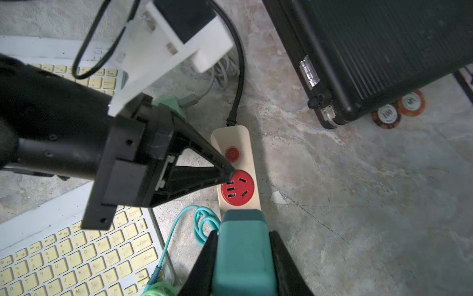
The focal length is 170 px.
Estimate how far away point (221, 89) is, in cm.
23.2
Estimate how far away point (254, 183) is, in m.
0.187
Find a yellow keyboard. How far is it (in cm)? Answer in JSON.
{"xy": [66, 261], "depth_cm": 19.4}
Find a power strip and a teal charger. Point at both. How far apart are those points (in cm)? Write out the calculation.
Power strip: pixel (239, 194), depth ≈ 18.6 cm
Teal charger: pixel (244, 268), depth ≈ 6.8 cm
Difference across the image ≈ 0.5 cm
Depth difference = 18.6 - 6.8 = 11.8 cm
Straight-line distance = √(difference across the image² + depth difference²) = √(0.5² + 11.8²) = 11.8 cm
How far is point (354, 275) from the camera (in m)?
0.209
